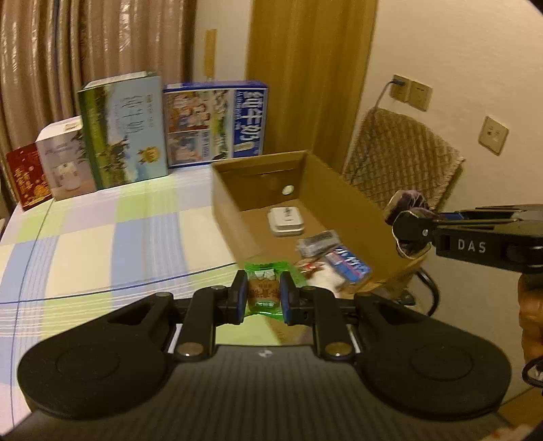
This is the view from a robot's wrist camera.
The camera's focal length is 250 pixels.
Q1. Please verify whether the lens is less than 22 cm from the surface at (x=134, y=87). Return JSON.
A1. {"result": false}

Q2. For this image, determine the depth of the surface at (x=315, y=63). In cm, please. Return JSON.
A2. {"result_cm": 74.8}

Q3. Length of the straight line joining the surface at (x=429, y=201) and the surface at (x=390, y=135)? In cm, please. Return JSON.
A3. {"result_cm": 27.4}

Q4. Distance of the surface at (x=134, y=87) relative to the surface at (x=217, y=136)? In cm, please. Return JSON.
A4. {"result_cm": 27.3}

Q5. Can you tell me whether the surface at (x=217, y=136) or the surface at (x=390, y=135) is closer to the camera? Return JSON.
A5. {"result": "surface at (x=217, y=136)"}

